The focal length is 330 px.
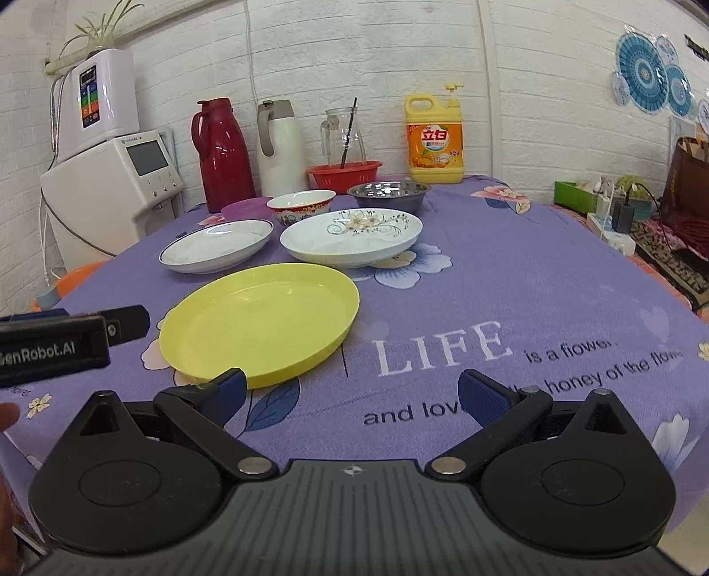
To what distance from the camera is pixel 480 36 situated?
68.4 centimetres

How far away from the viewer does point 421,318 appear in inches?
10.75

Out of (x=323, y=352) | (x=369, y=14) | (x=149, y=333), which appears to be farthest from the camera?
(x=369, y=14)

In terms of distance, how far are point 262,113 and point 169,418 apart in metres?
0.756

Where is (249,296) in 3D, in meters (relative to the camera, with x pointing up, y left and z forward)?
(-0.007, 0.112, 0.333)

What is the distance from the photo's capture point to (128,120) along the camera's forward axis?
0.683 m

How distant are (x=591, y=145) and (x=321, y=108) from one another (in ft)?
2.846

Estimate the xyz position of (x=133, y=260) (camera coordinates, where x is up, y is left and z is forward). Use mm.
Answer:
(54, 412, 506)

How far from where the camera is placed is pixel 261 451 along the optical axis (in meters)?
0.166

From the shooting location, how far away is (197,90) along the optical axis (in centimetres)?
77.4

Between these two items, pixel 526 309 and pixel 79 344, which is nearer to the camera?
pixel 79 344

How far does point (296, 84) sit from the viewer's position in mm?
782

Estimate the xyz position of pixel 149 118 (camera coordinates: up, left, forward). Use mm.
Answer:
(550, 665, 802)

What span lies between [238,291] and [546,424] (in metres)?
0.322

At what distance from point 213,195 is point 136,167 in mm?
246

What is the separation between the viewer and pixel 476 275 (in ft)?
1.079

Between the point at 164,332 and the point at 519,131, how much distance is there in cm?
99.5

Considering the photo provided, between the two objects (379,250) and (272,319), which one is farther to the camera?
(379,250)

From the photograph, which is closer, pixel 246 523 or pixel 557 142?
pixel 246 523

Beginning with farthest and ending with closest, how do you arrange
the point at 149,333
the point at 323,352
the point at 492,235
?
the point at 492,235 → the point at 149,333 → the point at 323,352

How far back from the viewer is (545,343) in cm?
22.1

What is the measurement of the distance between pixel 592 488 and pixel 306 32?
1.019 meters

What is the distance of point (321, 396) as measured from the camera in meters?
0.207
